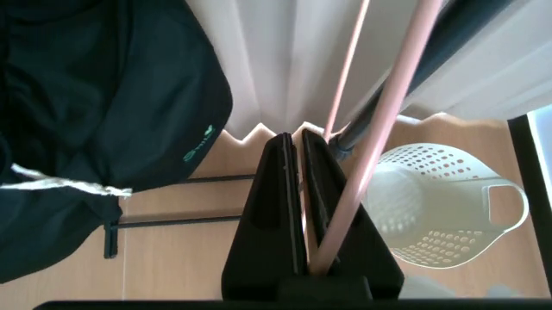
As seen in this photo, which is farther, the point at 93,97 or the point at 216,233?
the point at 216,233

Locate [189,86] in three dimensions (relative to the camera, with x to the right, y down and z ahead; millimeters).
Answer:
(-118, -94, 402)

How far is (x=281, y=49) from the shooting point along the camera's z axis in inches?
24.32

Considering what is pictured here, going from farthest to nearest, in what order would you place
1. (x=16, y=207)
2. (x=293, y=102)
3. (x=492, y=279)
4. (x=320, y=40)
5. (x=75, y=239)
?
(x=492, y=279) → (x=293, y=102) → (x=320, y=40) → (x=75, y=239) → (x=16, y=207)

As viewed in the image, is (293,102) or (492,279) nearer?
(293,102)

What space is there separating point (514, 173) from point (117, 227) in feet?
5.606

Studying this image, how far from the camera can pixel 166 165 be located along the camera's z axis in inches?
18.68

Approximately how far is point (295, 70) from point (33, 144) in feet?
1.782

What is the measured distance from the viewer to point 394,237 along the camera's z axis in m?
1.158

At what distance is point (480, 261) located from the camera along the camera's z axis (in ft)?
3.757

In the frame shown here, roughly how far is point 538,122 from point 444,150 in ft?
1.878

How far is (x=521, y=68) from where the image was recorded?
779 millimetres

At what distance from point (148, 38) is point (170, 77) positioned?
0.200 ft

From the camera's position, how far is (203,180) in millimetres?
1205

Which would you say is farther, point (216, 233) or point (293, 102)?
point (216, 233)

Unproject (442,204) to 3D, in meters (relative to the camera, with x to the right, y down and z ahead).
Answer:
(0.640, 0.197, 1.060)

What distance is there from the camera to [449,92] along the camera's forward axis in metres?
0.925

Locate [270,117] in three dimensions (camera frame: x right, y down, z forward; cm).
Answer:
(-0.8, -13.5, 108.6)

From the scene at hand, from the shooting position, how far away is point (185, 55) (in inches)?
14.46

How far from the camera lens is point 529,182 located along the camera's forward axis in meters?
1.193

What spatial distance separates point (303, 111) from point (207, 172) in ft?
1.664

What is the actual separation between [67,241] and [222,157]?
79.8cm

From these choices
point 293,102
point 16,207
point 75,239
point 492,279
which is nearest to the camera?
point 16,207
